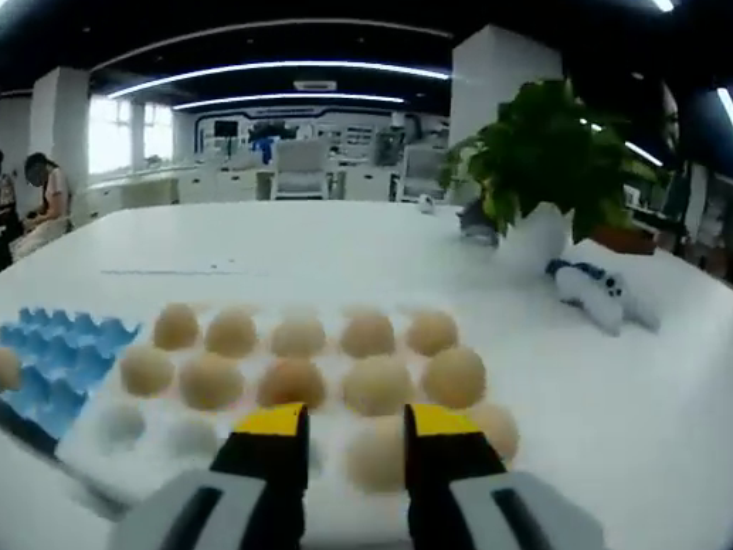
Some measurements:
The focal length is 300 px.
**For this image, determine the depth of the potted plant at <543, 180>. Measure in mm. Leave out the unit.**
365

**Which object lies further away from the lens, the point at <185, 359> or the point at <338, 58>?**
point at <338, 58>

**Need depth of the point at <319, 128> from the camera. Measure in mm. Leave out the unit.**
6384

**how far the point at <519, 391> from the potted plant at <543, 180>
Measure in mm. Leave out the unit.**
308

